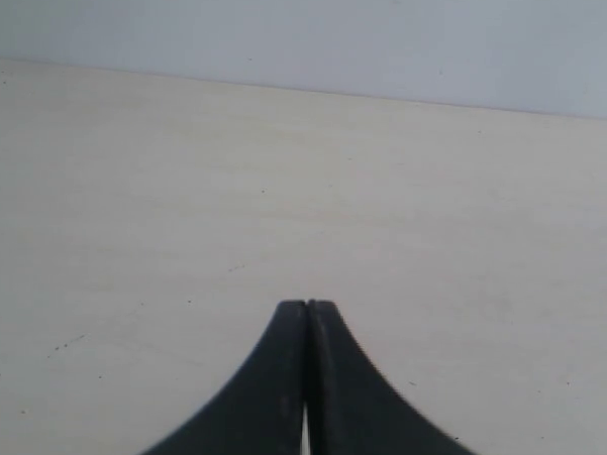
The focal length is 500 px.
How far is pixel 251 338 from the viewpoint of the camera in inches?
13.01

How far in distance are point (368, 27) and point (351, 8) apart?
32 millimetres

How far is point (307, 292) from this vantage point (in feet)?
1.212

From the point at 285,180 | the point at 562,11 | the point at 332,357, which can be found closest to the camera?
the point at 332,357

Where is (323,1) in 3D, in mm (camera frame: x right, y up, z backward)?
(25, 275, -595)

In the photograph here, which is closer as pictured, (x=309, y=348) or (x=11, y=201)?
(x=309, y=348)

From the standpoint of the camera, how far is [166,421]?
0.281 m

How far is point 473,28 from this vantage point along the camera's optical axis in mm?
623

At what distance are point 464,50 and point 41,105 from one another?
513 mm

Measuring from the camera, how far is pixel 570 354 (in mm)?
353

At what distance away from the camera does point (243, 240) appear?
15.99 inches

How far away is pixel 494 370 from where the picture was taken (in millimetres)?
334

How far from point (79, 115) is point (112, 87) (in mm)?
81

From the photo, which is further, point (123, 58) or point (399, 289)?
point (123, 58)

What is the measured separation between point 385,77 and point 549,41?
21.4cm

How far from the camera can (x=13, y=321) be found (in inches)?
12.61

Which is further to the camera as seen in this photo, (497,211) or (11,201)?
(497,211)

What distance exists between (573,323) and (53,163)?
458mm

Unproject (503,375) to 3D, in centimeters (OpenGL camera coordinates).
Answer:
(13.0, -9.6, -33.1)

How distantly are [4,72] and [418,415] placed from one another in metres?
0.679

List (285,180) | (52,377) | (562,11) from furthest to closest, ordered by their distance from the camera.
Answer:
(562,11) → (285,180) → (52,377)

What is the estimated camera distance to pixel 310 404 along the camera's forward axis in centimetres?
10.1

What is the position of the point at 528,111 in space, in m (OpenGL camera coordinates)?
(0.318, 0.164, -0.699)
